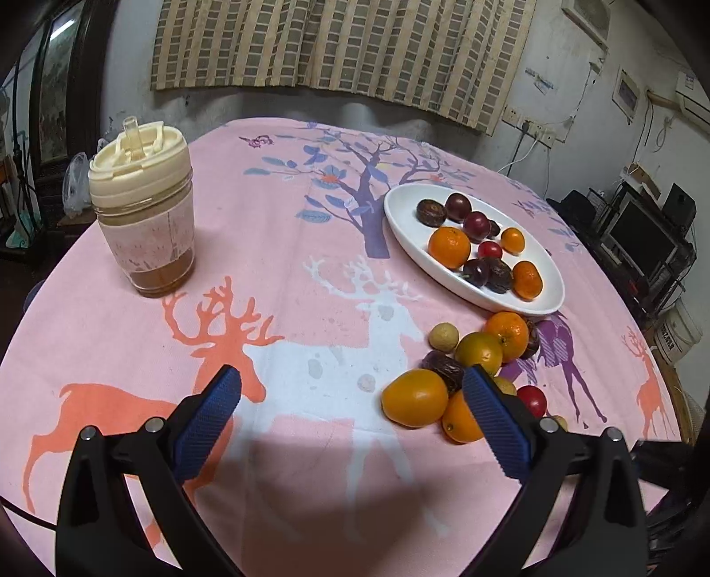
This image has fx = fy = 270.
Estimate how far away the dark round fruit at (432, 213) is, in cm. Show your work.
Actual size ≈ 4.1 cm
Endpoints: (416, 205), (445, 220)
Size in pixels = √((445 − 416)² + (220 − 205)²) = 33 px
Distance from the camera = focal length × actual size ÷ size in pixels = 270 × 4.1 ÷ 33 = 33.5 cm
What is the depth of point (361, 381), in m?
0.175
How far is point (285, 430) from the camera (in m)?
0.140
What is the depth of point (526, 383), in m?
0.198
